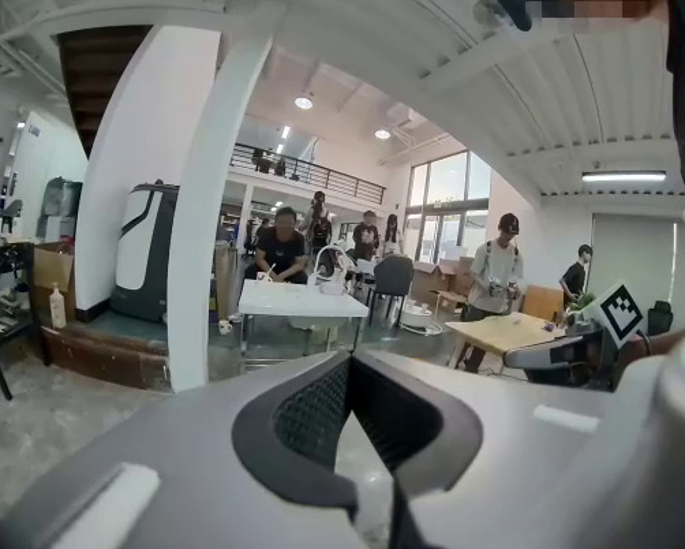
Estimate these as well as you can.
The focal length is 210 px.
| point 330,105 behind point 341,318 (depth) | 4.59 m |
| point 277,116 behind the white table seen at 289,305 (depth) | 4.54 m |
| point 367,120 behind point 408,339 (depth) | 4.15 m |
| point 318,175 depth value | 6.85 m |
